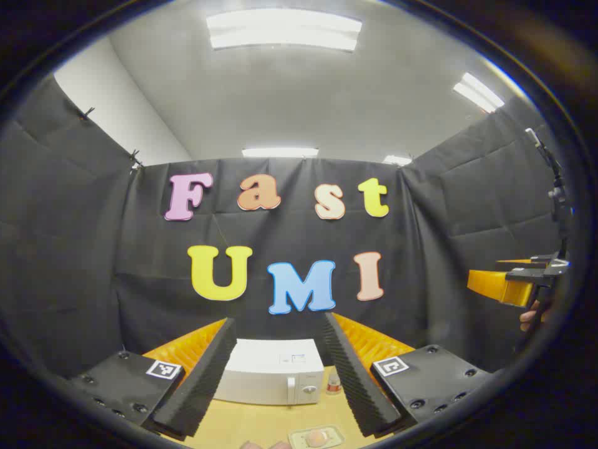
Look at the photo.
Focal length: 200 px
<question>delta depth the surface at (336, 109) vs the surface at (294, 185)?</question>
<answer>The surface at (336, 109) is farther by 0.978 m.</answer>
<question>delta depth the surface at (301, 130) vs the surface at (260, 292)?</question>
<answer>The surface at (301, 130) is farther by 1.770 m.</answer>
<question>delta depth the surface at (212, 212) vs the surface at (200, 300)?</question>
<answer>The surface at (212, 212) is farther by 0.214 m.</answer>
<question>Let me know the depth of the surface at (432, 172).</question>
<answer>Approximately 1.163 m.</answer>
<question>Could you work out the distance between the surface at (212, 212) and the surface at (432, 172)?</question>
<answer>About 1.562 m.</answer>
